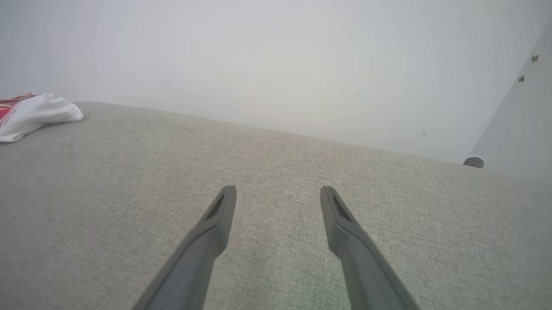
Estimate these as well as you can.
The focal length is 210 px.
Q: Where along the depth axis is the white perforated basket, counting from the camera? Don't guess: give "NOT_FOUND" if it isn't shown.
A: NOT_FOUND
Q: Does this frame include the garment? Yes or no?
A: yes
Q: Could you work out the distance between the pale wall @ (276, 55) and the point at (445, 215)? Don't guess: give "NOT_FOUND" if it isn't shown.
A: 15.5 inches
